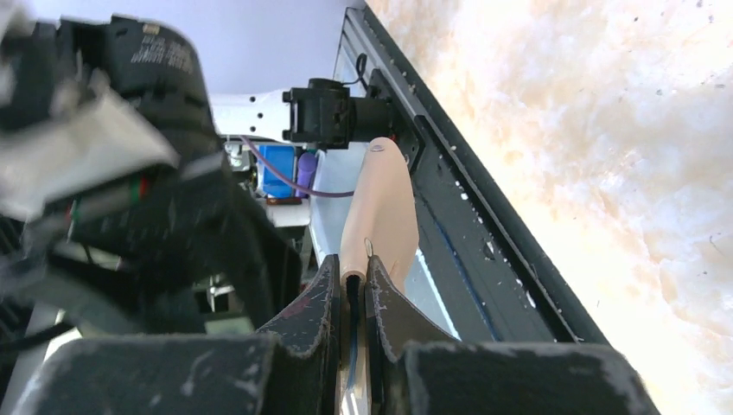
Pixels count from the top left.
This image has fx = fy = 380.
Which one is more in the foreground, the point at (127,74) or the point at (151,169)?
the point at (151,169)
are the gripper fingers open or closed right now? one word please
closed
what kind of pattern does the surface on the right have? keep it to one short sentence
it has a mottled, marble-like pattern in cream and tan.
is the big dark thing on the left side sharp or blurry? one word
blurry
